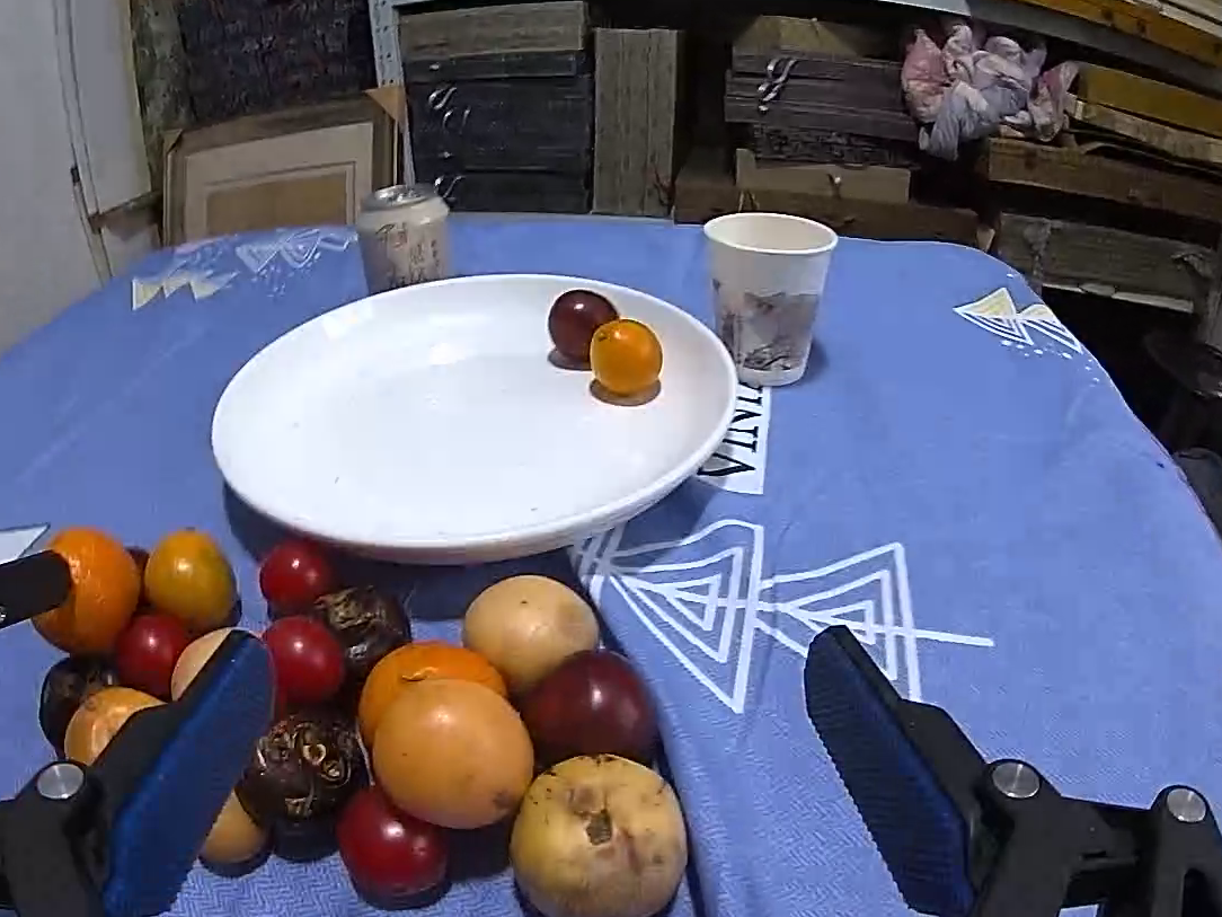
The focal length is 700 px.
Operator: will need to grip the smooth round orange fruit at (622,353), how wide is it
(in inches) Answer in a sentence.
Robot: The breadth of the smooth round orange fruit at (622,353) is about 1.5in.
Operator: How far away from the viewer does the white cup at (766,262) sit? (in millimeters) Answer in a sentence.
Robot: The white cup at (766,262) appears at a camera distance of 330mm.
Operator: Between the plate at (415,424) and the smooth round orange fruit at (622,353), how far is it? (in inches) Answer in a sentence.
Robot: The smooth round orange fruit at (622,353) and the plate at (415,424) are 4.4in apart.
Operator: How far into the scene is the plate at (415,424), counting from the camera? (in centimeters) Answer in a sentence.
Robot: The distance between the lens and the plate at (415,424) is 35.1cm.
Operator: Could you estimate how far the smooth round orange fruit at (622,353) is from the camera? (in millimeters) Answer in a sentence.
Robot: The smooth round orange fruit at (622,353) lies at roughly 344mm from the camera.
